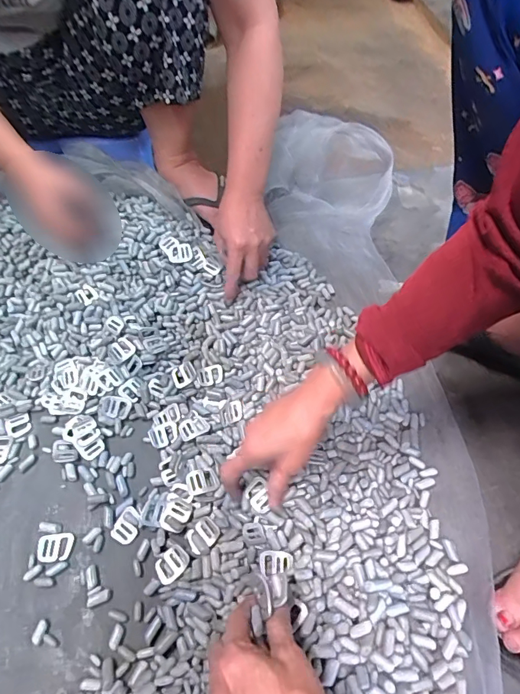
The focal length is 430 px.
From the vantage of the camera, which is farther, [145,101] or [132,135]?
[132,135]

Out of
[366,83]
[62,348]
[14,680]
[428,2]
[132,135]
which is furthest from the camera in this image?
[428,2]

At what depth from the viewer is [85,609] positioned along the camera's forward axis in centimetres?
40.8

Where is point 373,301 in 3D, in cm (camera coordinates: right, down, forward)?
(16.1, -6.4, 61.0)

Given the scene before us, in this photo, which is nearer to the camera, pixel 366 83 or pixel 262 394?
pixel 262 394

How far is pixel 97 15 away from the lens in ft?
1.604

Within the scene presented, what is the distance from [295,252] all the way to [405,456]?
0.339 meters

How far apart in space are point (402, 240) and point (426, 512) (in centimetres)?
40.8

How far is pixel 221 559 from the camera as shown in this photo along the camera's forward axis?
41.7 centimetres

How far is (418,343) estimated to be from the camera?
35.4cm

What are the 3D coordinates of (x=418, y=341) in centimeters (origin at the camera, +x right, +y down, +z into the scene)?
(12.9, -0.5, 35.3)

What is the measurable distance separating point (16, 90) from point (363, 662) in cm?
83.4

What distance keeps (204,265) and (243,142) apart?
169mm

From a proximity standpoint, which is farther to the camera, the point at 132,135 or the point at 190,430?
the point at 132,135

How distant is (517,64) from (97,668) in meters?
0.601

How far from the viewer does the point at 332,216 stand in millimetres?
703

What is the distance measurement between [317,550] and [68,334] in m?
0.402

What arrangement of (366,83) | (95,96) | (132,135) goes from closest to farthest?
(95,96) → (132,135) → (366,83)

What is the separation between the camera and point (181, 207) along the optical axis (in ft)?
2.285

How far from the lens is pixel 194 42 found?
1.784 ft

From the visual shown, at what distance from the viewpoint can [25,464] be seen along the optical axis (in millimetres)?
488

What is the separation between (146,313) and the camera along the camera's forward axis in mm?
574

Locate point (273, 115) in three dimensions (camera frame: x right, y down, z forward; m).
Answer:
(0.019, -0.323, 0.603)
